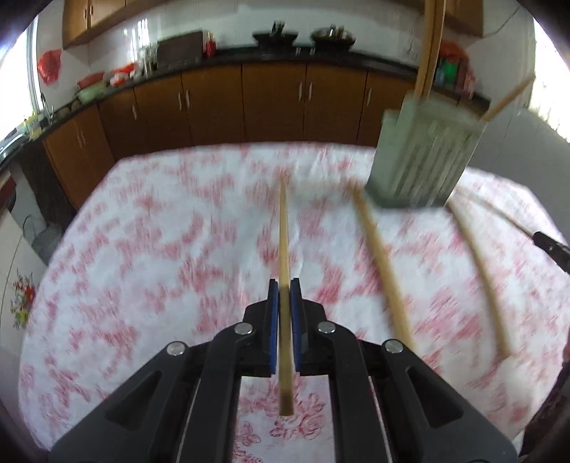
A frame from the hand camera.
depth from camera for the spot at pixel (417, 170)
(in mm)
Somewhere near 215 millimetres.
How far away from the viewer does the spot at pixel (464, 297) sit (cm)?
Its depth is about 16.6 centimetres.
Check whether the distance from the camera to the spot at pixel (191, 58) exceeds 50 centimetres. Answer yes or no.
Yes
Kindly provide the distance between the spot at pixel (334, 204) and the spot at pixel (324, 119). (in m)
I get 1.257 metres.
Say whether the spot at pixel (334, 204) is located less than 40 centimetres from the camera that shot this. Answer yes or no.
Yes
